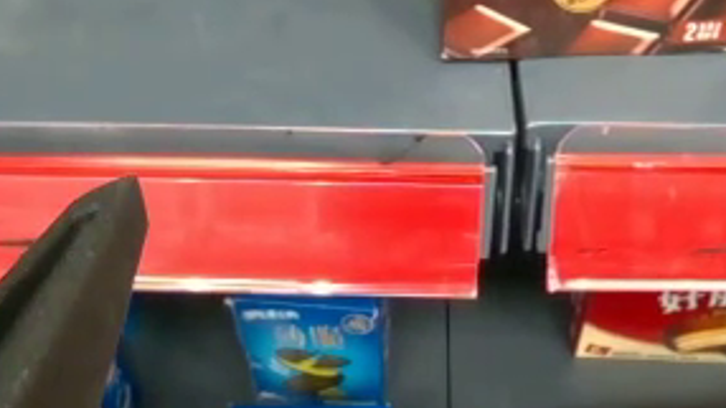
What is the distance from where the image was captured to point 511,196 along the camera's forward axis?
24.3cm

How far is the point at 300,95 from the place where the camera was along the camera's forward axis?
0.252 meters

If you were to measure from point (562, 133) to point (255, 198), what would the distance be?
9.2 centimetres

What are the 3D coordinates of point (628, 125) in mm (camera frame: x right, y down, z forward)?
(78, -23, 238)

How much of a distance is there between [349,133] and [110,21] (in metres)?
0.096

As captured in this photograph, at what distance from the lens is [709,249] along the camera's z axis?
242mm

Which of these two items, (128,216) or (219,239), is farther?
(219,239)

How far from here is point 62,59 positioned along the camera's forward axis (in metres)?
0.266

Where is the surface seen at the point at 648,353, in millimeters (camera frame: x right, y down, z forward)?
(233, 123, 655)

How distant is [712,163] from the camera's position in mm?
230

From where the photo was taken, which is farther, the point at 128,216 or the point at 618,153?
the point at 618,153

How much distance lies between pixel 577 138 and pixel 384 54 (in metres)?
0.067

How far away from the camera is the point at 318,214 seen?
9.61 inches

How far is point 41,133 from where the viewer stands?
24.8cm

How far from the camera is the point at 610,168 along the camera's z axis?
0.232 m

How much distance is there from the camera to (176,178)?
0.793 feet

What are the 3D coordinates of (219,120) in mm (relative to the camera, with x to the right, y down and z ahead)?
(-42, -24, 246)

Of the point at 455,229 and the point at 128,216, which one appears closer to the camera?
the point at 128,216

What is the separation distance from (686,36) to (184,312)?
0.528 m
